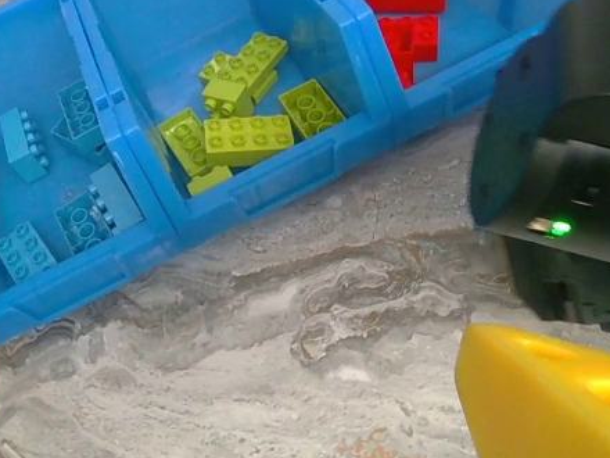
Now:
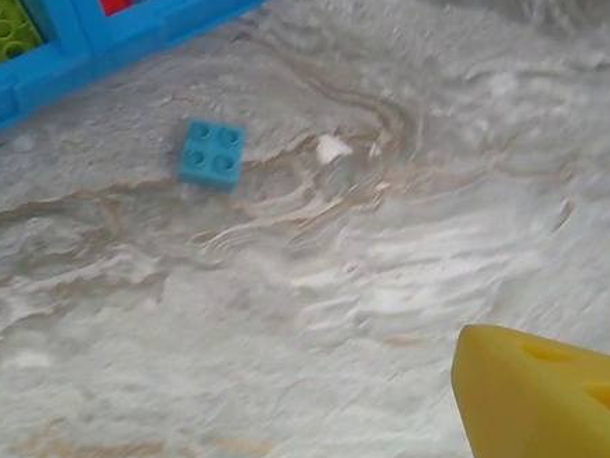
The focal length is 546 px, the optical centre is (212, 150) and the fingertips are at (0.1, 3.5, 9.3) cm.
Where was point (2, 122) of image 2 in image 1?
[321, 179]
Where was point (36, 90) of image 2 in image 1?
[349, 151]
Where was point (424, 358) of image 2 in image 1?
out of view
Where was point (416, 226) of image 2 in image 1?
out of view
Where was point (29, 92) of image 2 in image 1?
[343, 152]
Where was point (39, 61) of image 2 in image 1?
[351, 127]
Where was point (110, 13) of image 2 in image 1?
[406, 86]
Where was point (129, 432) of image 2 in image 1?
[449, 451]
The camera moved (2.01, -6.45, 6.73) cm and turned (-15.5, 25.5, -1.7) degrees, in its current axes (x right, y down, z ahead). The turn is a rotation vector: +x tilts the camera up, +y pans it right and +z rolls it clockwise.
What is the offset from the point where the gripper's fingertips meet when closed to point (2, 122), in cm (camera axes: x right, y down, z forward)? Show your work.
In image 1: (321, 179)
Lens distortion: small
With the camera's turn undone = (321, 179) rotated by (15.5, -25.5, 1.7) degrees = (73, 26)
Parallax in y = 26 - 122 = -96 px
Pixels from centre = 26 - 150 = -124 px
Depth = (focal length × move down - pixels from centre × move ahead) / parallax = (546 × (-6.45) - (-124) × 6.73) / (-96) = (-3521.7 - (-834.52)) / (-96) = -2687.18 / (-96) = 28.0 cm
Right of the camera = (x - centre x) × depth / focal length = (2 - 212) × 28.0 / 546 = -10.8 cm
Down from the camera = (y - centre y) × depth / focal length = (122 - 150) × 28.0 / 546 = -1.4 cm
Offset = (right, down, depth) - fingertips = (-10.8, -1.4, 28.0) - (0.1, 3.5, 9.3) = (-10.9, -4.9, 18.7) cm
Between the fingers? no
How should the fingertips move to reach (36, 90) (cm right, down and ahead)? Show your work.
In image 1: (349, 151)
Lens distortion: small
With the camera's turn undone = (349, 151) rotated by (15.5, -25.5, 1.7) degrees = (103, -2)
Parallax in y = -2 - 90 = -92 px
Pixels from centre = -2 - 150 = -152 px
Depth = (focal length × move down - pixels from centre × move ahead) / parallax = (546 × (-6.45) - (-152) × 6.73) / (-92) = (-3521.7 - (-1022.96)) / (-92) = -2498.74 / (-92) = 27.2 cm
Right of the camera = (x - centre x) × depth / focal length = (36 - 212) × 27.2 / 546 = -8.8 cm
Down from the camera = (y - centre y) × depth / focal length = (90 - 150) × 27.2 / 546 = -3.0 cm
Offset = (right, down, depth) - fingertips = (-8.8, -3.0, 27.2) - (0.1, 3.5, 9.3) = (-8.9, -6.5, 17.9) cm
Between the fingers? no
